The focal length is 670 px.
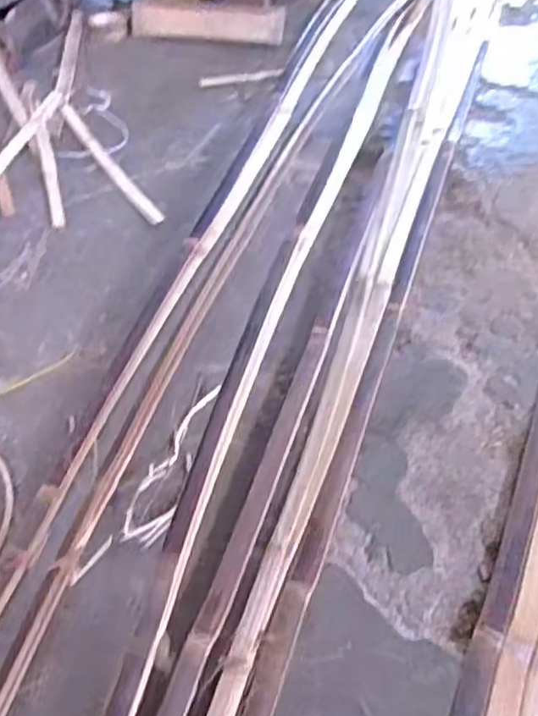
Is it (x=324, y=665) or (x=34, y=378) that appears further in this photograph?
(x=34, y=378)

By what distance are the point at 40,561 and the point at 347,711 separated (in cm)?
31.9

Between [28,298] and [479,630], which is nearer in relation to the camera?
[479,630]

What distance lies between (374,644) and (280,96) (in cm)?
96.3

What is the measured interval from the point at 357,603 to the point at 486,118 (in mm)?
952

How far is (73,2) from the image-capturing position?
139.8cm

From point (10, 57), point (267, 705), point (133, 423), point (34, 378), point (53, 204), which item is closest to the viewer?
point (267, 705)

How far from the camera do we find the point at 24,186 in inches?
41.55

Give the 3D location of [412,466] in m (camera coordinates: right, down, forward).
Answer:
(0.161, 0.123, 0.765)

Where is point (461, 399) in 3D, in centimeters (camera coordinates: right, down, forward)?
(23.5, 5.1, 83.4)

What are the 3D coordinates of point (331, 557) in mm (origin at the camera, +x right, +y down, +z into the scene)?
(64, 203, 685)

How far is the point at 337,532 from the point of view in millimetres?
699

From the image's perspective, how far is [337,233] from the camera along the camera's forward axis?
1.011 meters

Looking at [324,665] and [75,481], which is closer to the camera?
[324,665]

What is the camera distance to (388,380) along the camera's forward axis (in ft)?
2.714

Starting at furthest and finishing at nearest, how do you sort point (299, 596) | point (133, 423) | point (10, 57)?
point (10, 57), point (133, 423), point (299, 596)

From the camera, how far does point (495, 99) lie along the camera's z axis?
1.296 metres

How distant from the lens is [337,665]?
61.6 cm

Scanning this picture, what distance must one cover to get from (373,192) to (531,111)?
430 mm

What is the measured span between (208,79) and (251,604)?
1013 millimetres

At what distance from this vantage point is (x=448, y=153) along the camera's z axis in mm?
1148

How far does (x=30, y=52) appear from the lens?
1287 millimetres

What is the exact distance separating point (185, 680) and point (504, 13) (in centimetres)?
151.6
